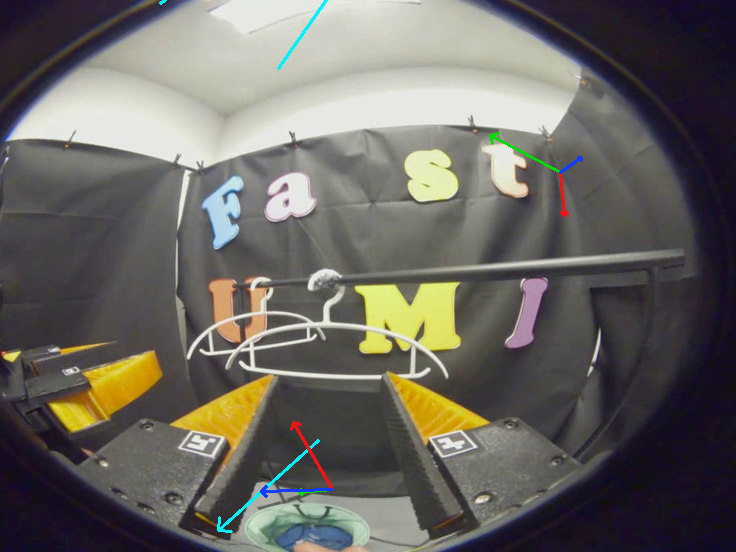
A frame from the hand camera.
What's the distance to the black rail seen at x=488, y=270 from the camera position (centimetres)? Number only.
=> 20.4
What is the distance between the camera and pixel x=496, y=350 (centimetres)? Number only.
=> 71.9
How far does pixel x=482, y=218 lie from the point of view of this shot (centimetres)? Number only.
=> 80.4
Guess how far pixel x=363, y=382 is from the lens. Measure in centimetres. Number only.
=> 78.5
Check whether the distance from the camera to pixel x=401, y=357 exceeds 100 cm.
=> no
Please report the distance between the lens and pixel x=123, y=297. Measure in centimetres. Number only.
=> 55.6
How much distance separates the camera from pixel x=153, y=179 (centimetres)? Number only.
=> 58.8
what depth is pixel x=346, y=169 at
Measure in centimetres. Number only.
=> 89.2
